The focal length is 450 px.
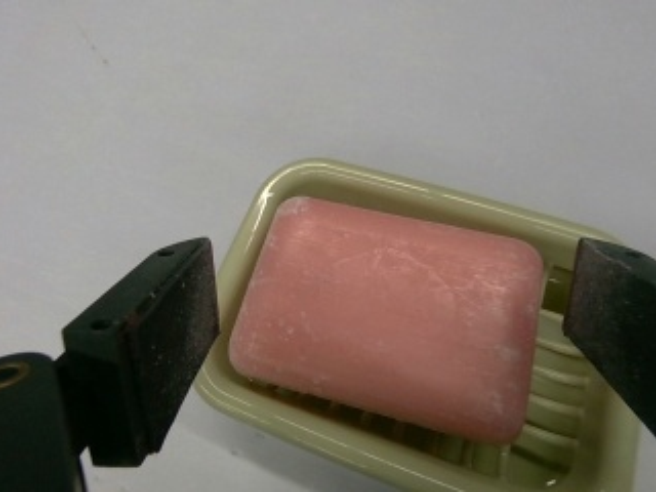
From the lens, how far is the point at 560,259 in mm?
133

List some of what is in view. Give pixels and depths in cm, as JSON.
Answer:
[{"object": "cream soap dish", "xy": [413, 201], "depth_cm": 14.1}]

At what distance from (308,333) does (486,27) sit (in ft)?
0.579

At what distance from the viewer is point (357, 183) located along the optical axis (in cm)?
14.5

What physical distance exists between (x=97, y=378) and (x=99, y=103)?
7.62 inches

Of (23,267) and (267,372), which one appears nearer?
(267,372)

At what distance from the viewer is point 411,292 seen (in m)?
0.114

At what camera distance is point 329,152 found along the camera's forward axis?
19.0cm

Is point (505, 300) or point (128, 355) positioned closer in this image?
point (128, 355)

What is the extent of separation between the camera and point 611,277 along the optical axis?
3.23 inches

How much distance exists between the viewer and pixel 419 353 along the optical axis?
4.27 inches

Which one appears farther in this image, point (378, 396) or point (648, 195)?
point (648, 195)

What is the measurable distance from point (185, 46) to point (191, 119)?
0.161 ft

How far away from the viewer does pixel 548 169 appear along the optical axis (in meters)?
0.173

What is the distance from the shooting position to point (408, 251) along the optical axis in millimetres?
118

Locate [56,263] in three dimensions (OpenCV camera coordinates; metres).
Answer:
(-0.110, 0.007, 0.186)

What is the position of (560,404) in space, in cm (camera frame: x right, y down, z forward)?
(6.6, 4.5, 12.1)

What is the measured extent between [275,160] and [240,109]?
1.37 inches
